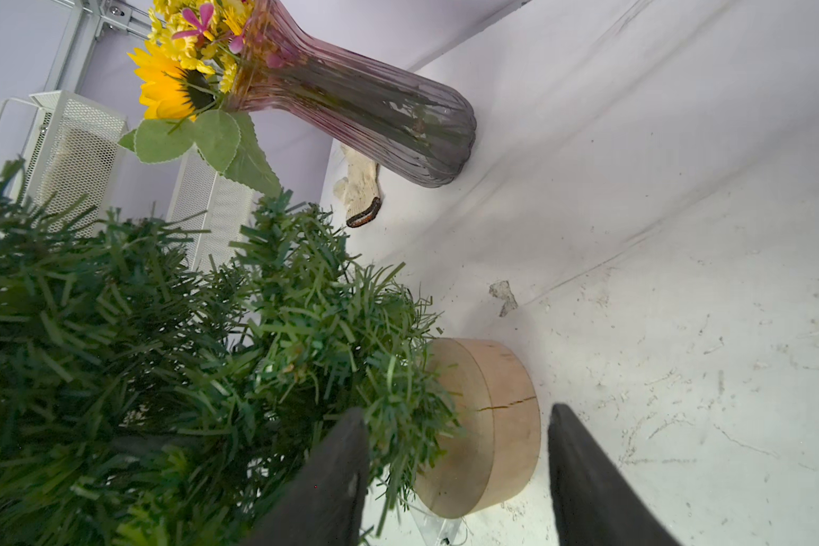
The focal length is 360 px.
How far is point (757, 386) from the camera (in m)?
0.171
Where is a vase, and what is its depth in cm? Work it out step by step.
Position in the image: (397, 115)
Edges: (243, 44), (474, 137)
Apparent span = √((474 - 243)² + (137 - 44)²) = 249 px
Physical span ≈ 21.0 cm
Depth = focal length × physical span / apparent span = 360 × 21.0 / 249 = 30.4 cm
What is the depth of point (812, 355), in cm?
15.9
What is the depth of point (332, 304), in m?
0.148
